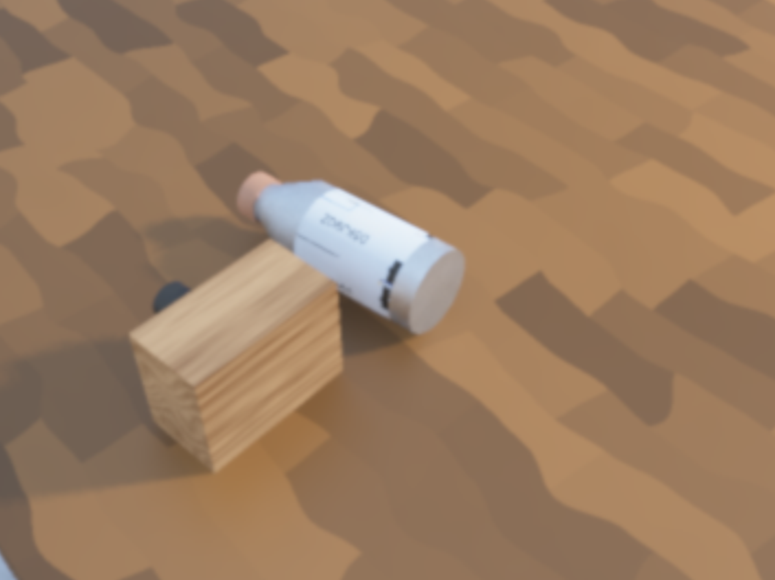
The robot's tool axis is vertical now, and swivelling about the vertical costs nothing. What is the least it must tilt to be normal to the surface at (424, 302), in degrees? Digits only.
89
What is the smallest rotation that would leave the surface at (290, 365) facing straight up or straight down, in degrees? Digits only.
90
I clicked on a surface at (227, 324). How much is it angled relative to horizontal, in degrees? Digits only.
0
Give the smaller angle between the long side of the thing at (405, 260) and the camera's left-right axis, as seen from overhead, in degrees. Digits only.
38
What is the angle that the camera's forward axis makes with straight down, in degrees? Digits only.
45
